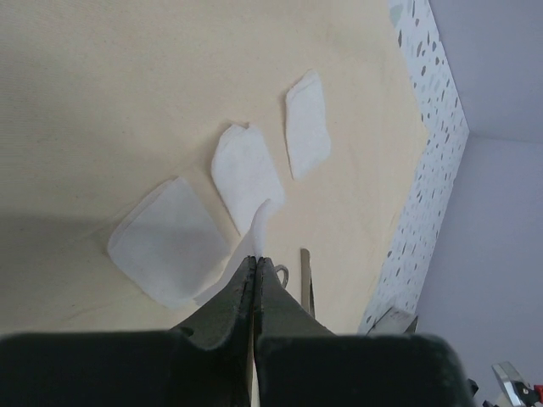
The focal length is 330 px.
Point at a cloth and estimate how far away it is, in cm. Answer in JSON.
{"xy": [308, 139], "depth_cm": 24.9}
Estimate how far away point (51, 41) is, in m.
0.113
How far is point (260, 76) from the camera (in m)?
0.195
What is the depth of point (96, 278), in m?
0.147
